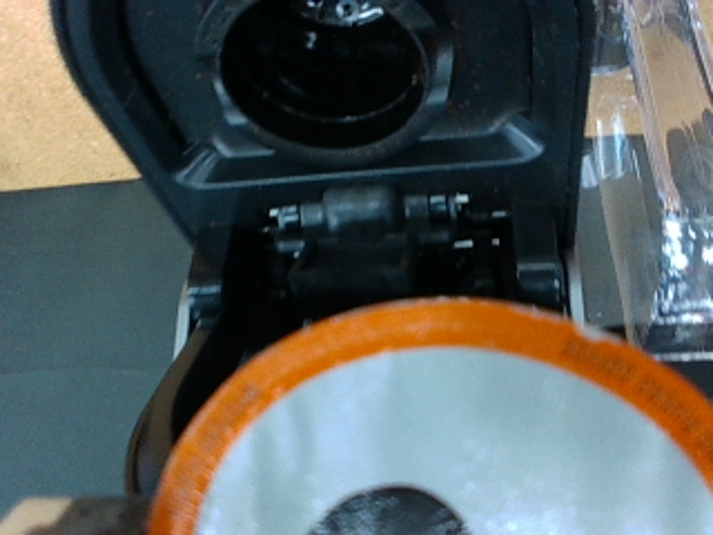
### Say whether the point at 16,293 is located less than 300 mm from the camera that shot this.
Nope.

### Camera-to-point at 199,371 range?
From the look of it, the point at 199,371 is 180 mm from the camera.

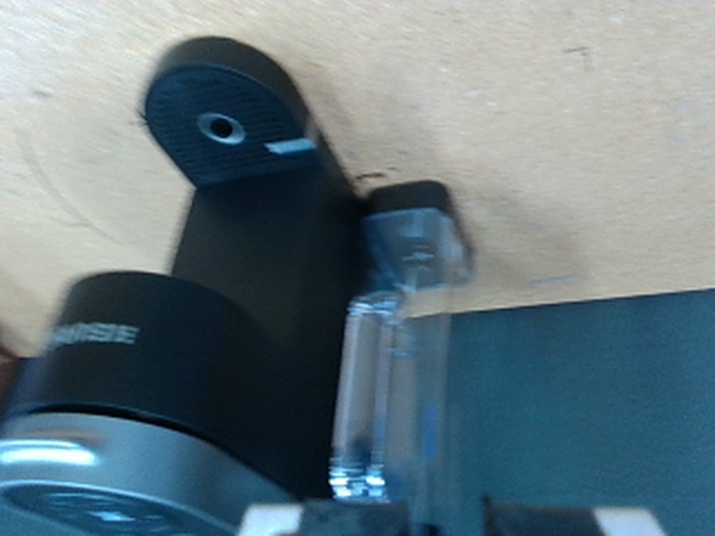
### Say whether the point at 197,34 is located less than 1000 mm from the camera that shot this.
Yep.

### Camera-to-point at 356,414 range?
From the look of it, the point at 356,414 is 423 mm from the camera.

